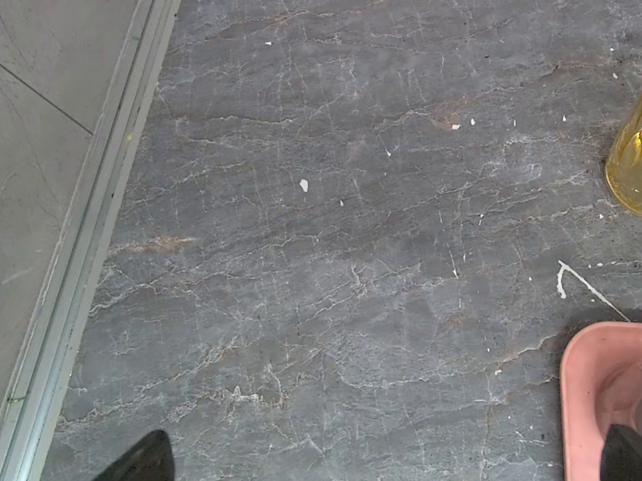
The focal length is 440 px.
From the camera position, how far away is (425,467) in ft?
0.93

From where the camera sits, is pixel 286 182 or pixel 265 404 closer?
pixel 265 404

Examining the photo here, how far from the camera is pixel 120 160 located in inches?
16.04

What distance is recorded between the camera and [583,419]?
0.865 ft

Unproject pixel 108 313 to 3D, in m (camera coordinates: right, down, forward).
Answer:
(-0.155, 0.049, 0.361)

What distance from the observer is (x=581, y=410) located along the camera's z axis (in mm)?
265

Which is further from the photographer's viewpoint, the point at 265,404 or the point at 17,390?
the point at 17,390

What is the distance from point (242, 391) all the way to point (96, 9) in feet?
1.22

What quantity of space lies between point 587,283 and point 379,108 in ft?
0.67

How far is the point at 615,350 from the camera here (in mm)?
268

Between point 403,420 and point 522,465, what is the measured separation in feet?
0.26

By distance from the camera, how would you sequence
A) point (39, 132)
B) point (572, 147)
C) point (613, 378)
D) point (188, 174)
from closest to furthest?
point (613, 378) → point (572, 147) → point (188, 174) → point (39, 132)

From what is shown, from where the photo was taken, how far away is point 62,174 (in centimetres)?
44.0

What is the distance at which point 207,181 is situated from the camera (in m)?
0.37

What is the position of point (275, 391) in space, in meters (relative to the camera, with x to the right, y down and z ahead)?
(-0.029, 0.096, 0.318)

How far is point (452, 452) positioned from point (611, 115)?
26.5 centimetres

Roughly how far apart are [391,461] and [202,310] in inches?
6.58

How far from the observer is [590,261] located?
0.29 m

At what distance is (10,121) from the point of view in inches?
15.20

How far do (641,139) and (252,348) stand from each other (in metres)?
0.28

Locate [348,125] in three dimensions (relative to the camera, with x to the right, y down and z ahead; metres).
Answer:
(0.024, -0.090, 0.357)

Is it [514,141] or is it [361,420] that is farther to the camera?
[514,141]

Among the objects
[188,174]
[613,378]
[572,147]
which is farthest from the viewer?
[188,174]
